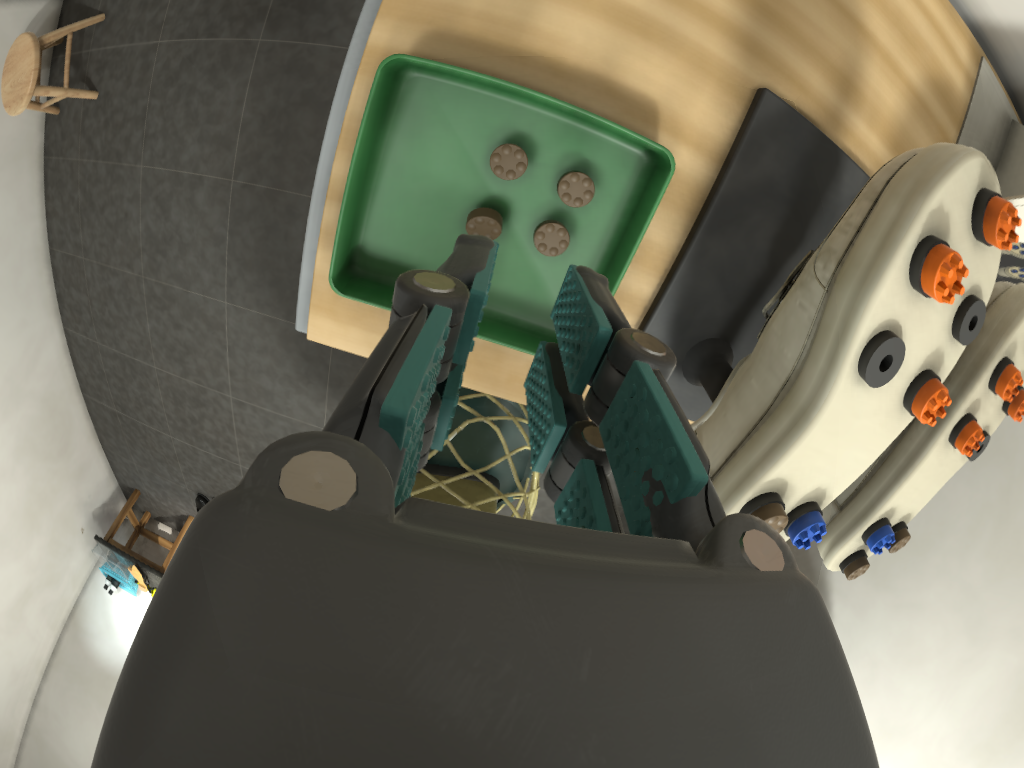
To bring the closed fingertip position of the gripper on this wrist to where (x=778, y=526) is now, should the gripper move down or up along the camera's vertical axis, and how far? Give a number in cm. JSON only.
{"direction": "down", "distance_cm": 8.3}

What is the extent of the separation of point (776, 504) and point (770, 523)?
1.0cm

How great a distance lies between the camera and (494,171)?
8.54 inches

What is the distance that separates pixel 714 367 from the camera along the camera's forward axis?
0.884 ft

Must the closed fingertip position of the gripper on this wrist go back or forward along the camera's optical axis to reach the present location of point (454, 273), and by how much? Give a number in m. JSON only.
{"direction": "back", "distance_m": 0.034}

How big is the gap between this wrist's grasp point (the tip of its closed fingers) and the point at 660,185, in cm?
15.0

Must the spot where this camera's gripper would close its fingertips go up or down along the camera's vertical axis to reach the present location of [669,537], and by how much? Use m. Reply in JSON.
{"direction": "down", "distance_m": 0.037}

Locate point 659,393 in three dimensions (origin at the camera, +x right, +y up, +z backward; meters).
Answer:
(0.028, -0.002, -0.077)

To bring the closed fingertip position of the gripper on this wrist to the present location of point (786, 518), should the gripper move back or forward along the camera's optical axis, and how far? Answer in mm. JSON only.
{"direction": "forward", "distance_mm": 38}

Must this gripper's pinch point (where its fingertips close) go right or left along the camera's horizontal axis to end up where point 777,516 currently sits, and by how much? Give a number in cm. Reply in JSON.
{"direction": "right", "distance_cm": 12.7}

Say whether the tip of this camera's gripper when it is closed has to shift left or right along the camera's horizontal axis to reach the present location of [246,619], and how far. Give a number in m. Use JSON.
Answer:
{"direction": "left", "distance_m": 0.020}

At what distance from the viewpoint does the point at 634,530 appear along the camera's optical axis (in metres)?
0.069

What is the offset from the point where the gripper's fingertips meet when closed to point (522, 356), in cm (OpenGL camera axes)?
(0.8, 0.8, -18.0)

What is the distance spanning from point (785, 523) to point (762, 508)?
1.7 cm

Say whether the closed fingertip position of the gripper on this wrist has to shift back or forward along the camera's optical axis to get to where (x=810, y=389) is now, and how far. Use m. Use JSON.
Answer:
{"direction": "forward", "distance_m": 0.026}

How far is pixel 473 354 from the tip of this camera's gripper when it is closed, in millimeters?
182

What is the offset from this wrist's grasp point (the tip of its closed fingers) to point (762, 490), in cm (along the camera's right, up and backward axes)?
(12.2, -6.5, -4.6)

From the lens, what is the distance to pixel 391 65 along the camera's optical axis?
17.3 centimetres

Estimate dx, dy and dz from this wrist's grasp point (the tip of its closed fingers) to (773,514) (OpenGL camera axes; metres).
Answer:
(0.125, -0.075, -0.037)
